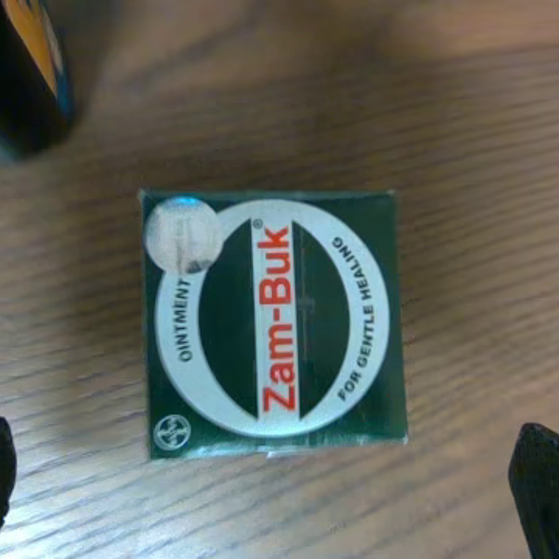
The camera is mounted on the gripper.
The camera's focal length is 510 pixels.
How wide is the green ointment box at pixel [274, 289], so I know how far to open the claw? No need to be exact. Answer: About 6 centimetres.
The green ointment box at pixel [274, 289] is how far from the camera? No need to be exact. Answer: About 12 centimetres.
